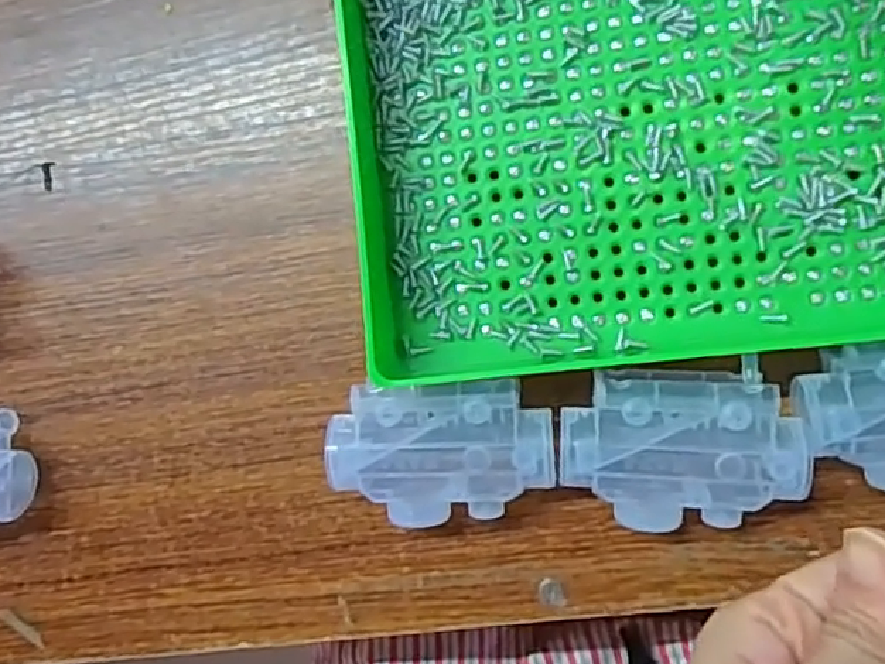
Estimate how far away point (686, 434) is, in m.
0.230
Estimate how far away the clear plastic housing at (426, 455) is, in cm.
25.4
